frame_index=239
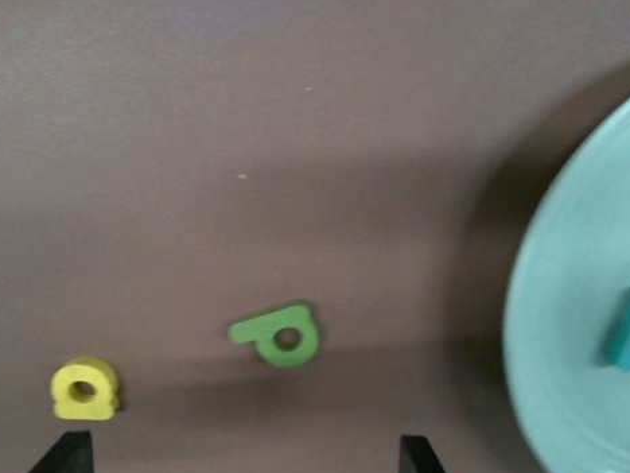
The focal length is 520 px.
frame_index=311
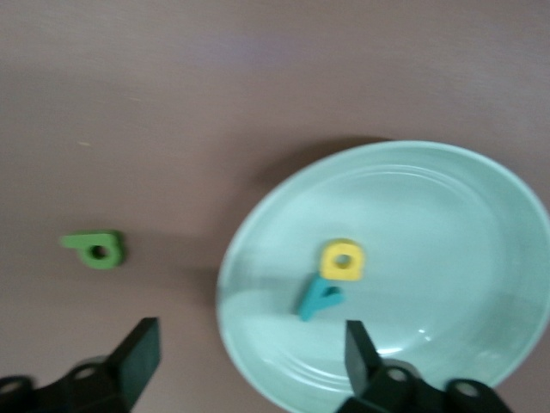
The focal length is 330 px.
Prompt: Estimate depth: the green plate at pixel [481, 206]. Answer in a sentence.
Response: It's 19.3 centimetres away.

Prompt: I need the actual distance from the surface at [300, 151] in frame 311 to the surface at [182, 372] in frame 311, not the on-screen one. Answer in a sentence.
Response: My estimate is 18.2 centimetres.

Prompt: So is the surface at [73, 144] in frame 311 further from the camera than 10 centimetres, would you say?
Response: yes

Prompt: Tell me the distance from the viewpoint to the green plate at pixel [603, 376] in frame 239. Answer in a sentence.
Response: Its depth is about 21.3 centimetres.

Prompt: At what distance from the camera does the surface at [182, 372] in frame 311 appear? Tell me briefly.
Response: Approximately 24.3 centimetres.

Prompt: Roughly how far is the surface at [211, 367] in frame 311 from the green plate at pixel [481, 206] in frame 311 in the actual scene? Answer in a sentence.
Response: The distance is about 21.1 centimetres.

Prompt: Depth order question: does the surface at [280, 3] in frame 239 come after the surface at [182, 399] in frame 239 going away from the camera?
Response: no

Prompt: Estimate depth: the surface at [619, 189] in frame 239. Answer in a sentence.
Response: It's roughly 19.8 centimetres from the lens.

